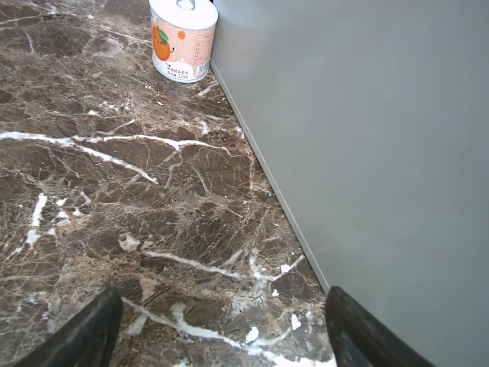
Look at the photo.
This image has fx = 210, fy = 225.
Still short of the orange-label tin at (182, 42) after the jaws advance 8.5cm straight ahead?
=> yes
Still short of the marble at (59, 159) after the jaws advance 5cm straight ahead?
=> yes
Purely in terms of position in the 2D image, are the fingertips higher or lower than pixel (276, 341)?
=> higher
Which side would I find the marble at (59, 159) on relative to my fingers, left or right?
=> left
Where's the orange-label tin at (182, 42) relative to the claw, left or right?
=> left
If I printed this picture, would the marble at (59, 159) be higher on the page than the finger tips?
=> yes
